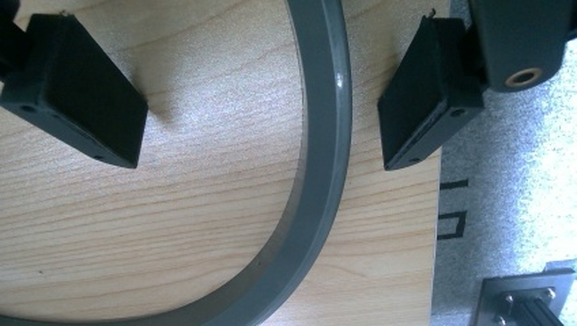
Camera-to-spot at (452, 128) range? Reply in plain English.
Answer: Estimated at 0.069 m.
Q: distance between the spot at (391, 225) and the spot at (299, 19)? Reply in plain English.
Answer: About 0.092 m, straight-line.
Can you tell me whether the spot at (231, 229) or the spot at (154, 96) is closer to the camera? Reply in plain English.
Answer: The spot at (154, 96) is nearer.
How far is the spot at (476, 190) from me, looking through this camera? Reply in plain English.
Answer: That's 0.843 m.
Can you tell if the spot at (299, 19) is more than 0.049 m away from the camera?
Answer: Yes
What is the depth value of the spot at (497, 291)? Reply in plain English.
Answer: It's roughly 1.025 m from the lens.
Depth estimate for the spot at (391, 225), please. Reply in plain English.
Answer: It's about 0.127 m away.
